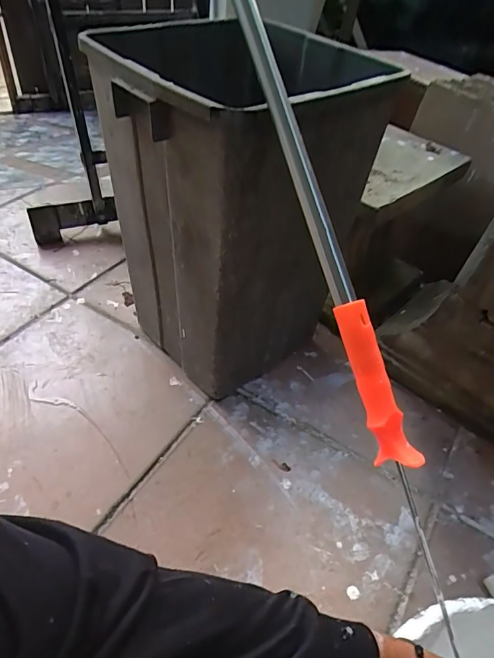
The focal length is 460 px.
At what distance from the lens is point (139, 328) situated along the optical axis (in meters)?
0.93

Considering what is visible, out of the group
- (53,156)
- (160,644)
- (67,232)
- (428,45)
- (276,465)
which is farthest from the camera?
(53,156)

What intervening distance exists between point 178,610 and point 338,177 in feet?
2.11

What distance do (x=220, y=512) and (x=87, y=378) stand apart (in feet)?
1.12

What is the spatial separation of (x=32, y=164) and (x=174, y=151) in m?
1.07

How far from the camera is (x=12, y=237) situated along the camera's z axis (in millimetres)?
1091

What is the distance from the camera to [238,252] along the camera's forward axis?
1.865 feet

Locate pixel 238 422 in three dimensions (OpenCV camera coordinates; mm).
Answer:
(-15, 160, 790)

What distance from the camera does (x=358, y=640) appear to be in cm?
33.2

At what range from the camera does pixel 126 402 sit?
2.632 feet

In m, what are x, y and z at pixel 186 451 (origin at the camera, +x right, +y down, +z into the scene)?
(-0.098, 0.199, 0.742)

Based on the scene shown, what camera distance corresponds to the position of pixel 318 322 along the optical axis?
2.919 ft

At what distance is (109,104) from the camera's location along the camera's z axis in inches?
23.86

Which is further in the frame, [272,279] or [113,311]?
[113,311]

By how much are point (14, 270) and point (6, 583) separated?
945mm

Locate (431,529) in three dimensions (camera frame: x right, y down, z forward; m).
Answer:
(0.272, 0.295, 0.677)

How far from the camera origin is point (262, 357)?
82.8cm

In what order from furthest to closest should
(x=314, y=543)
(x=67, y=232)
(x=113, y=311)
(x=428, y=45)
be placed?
(x=428, y=45) → (x=67, y=232) → (x=113, y=311) → (x=314, y=543)

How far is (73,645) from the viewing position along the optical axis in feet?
0.72

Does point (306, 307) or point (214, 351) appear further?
point (306, 307)

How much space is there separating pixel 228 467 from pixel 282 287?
0.30 metres

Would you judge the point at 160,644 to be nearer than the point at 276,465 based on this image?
Yes

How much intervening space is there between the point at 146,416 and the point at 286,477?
257 mm
